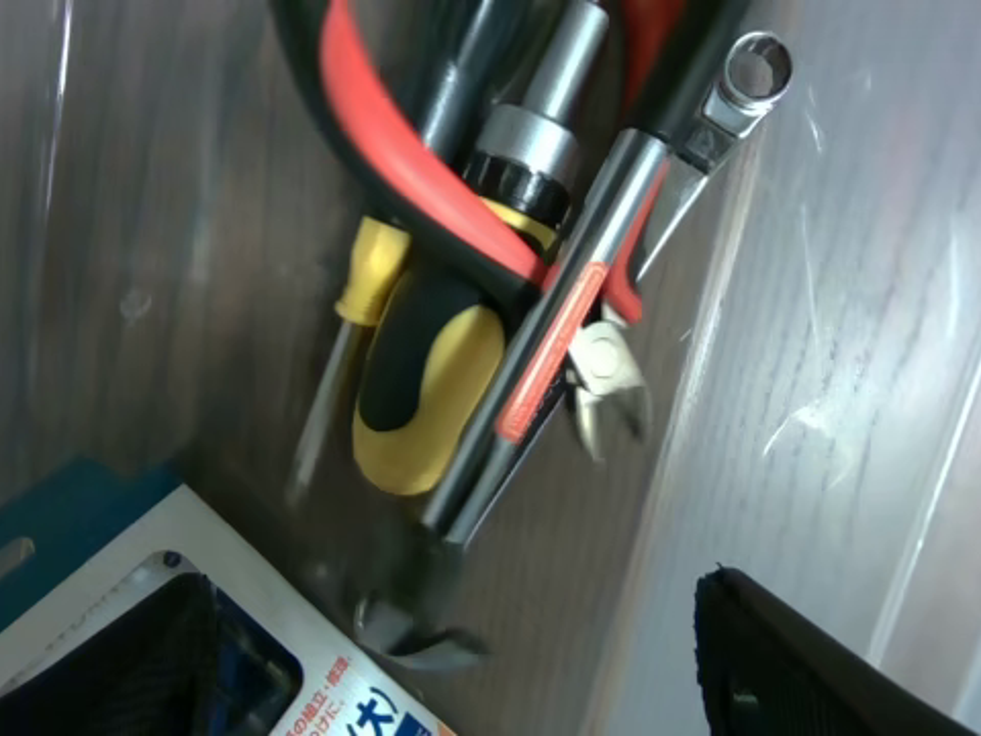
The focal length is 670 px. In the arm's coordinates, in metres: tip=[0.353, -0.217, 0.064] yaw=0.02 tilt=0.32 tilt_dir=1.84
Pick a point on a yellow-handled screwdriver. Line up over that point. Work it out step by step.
Yellow-handled screwdriver: at (417, 399)
Spot straight below the gripper: (503, 459)
Gap right in the image ≈ -0.017 m
Gap up in the image ≈ 0.020 m
Image right, in the arm's axes = (cos(yaw), sin(yaw)) = (cos(0.02), sin(0.02)) = (1.000, 0.020)
Image up, in the arm's axes = (-sin(yaw), cos(yaw)) = (-0.020, 1.000)
Move = gap right × image right + gap up × image up = -0.017 × (1.000, 0.020) + 0.020 × (-0.020, 1.000) = (-0.017, 0.020) m
New position = tip + move = (0.353, -0.217) + (-0.017, 0.020) = (0.336, -0.197) m
Length of the move = √((-0.017)² + 0.020²) = 0.026 m
Lined up before the move (within 0.02 m)? 0.026 ≥ 0.02, so no
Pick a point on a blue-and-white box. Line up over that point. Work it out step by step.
Blue-and-white box: at (50, 602)
Spot straight below the gripper: (503, 459)
Gap right in the image ≈ -0.088 m
Gap up in the image ≈ -0.020 m
Image right, in the arm's axes = (cos(yaw), sin(yaw)) = (cos(0.02), sin(0.02)) = (1.000, 0.020)
Image up, in the arm's axes = (-sin(yaw), cos(yaw)) = (-0.020, 1.000)
Move = gap right × image right + gap up × image up = -0.088 × (1.000, 0.020) + (-0.020) × (-0.020, 1.000) = (-0.088, -0.022) m
New position = tip + move = (0.353, -0.217) + (-0.088, -0.022) = (0.265, -0.239) m
Length of the move = √((-0.088)² + (-0.022)²) = 0.091 m
Lined up before the move (within 0.02 m)? 0.091 ≥ 0.02, so no
